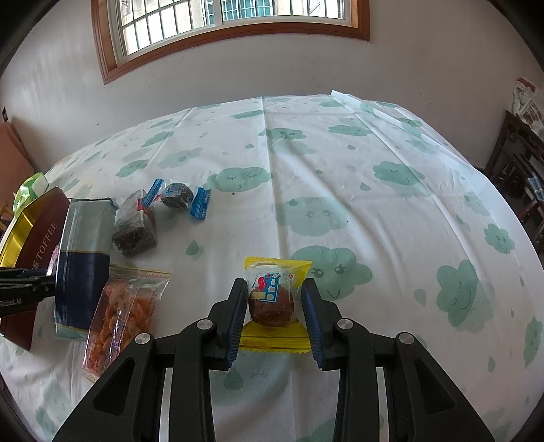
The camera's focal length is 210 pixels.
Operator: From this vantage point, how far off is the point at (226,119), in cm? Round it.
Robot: 34 cm
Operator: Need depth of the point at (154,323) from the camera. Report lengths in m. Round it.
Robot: 0.12 m
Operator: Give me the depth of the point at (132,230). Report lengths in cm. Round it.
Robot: 14 cm
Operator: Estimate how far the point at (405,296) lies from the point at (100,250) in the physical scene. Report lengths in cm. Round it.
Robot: 22 cm
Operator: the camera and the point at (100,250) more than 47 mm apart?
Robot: Yes
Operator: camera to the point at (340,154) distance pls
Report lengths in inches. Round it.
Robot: 9 in
